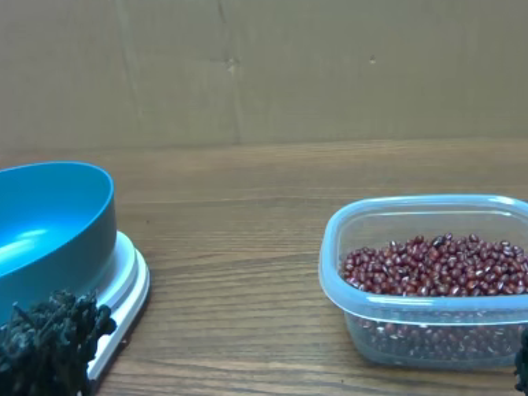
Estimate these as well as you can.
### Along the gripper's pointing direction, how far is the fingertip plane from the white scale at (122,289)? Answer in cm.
19.2

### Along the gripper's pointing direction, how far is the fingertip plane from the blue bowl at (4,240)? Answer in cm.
23.9

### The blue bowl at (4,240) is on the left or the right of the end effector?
left

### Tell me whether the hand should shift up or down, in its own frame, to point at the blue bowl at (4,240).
down

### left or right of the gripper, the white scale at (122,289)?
left

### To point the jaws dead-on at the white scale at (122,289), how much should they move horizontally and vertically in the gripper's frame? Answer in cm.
left: 14.8; down: 16.0

